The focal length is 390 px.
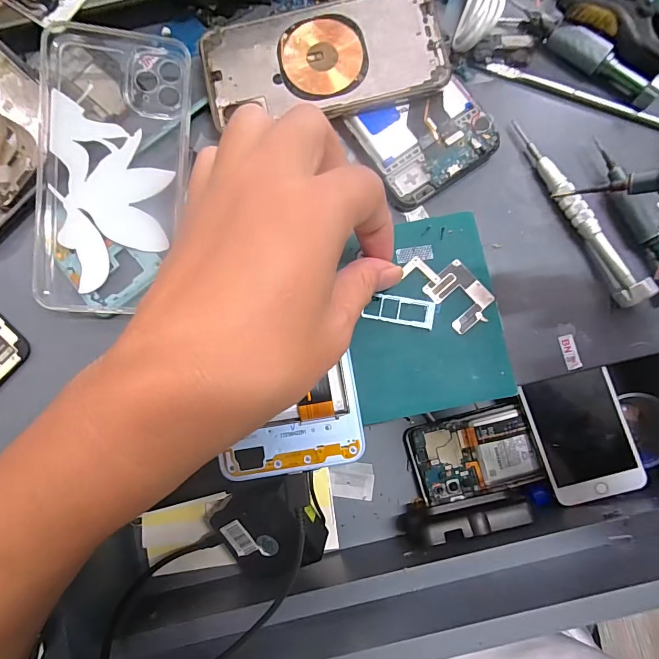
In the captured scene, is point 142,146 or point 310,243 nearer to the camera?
point 310,243

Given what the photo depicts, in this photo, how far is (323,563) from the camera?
1.146 feet

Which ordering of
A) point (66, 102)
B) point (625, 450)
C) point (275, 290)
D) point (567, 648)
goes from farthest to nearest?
point (625, 450), point (567, 648), point (66, 102), point (275, 290)

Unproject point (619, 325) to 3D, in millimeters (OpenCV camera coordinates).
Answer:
(169, -1, 244)

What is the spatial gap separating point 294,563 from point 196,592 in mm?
102

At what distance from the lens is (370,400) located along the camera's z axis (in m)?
0.210

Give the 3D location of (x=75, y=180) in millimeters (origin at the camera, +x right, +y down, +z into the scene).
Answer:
(-149, -86, 230)

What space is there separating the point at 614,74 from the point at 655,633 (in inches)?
45.42

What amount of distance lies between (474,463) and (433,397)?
0.192 meters

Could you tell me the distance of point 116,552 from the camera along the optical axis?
1.072ft

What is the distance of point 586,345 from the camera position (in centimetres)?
23.9

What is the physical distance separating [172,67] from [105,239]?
11.3 cm

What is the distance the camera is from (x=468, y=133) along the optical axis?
0.254m

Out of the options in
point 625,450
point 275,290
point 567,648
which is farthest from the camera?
point 625,450

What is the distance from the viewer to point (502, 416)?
373 millimetres

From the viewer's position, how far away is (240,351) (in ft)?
0.408

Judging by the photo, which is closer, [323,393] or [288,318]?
[288,318]

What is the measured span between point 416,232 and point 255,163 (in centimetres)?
11.2

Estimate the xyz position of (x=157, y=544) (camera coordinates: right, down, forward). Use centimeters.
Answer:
(-16.4, 20.6, 34.5)

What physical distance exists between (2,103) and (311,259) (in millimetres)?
243

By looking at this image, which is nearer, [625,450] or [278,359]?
[278,359]

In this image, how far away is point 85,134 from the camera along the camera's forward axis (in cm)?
23.2

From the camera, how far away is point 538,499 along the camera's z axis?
0.362m
